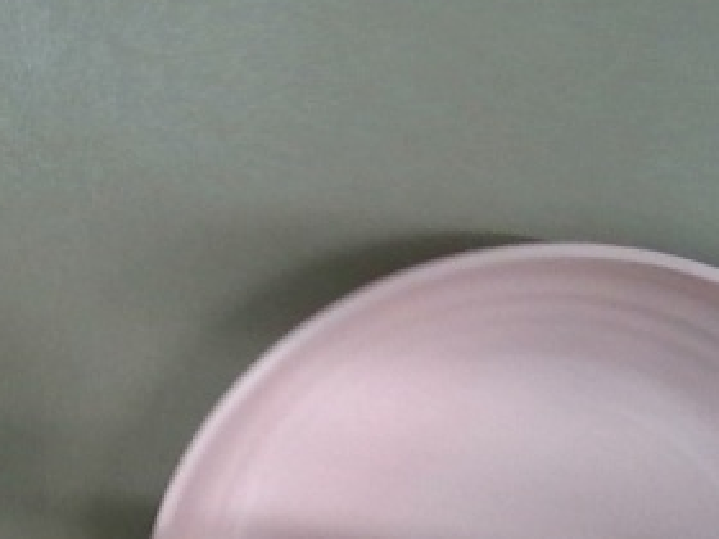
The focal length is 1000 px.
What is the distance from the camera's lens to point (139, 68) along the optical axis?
24.7 centimetres

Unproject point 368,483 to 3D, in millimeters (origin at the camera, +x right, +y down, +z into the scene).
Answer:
(2, 56, 260)

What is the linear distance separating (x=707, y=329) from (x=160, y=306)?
13.7 cm

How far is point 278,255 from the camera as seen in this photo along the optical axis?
254 mm

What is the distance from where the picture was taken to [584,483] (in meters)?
0.26

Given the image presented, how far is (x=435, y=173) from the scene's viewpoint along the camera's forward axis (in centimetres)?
25.3

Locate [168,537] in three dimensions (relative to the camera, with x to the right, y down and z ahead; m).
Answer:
(-0.048, 0.068, 0.243)

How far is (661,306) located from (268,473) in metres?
0.11

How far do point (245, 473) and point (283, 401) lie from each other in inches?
0.86

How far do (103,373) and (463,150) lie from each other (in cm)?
10.8

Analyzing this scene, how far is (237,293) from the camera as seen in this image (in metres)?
0.26

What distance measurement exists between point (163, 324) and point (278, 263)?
34 millimetres

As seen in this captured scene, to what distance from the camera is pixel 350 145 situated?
252 millimetres

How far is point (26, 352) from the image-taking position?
254mm

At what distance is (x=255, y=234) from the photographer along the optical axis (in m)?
0.25

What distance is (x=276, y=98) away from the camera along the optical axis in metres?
0.25

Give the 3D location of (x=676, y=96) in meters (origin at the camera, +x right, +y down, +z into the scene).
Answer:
(0.074, -0.041, 0.253)

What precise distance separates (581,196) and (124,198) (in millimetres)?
113
